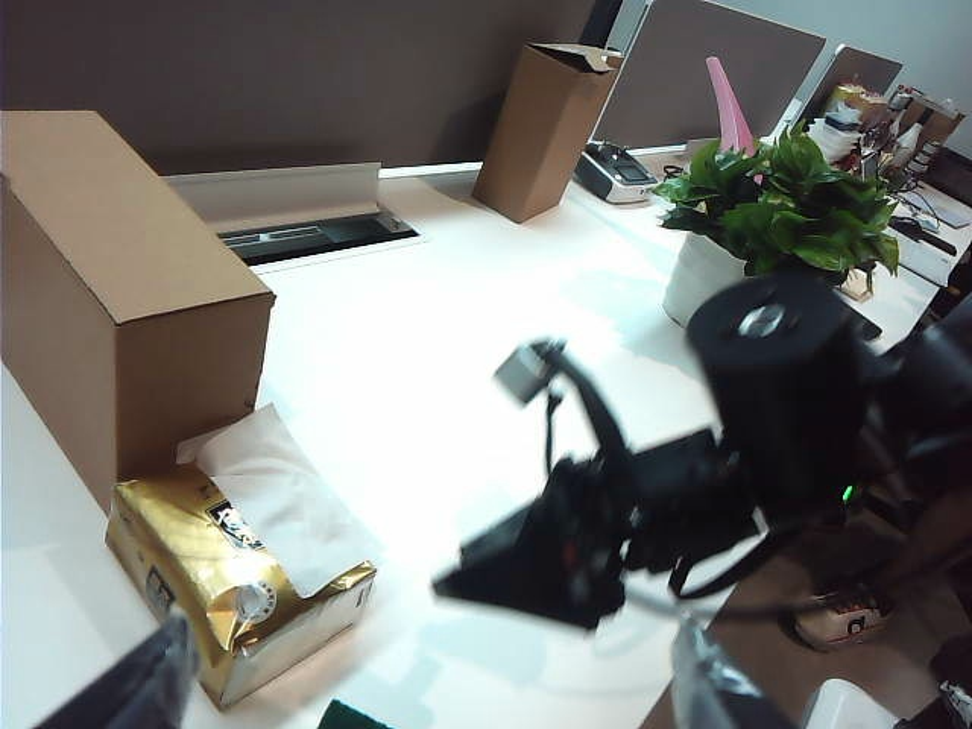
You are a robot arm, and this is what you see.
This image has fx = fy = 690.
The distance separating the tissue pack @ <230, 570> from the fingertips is 34 cm.
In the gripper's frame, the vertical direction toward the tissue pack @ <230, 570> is down.
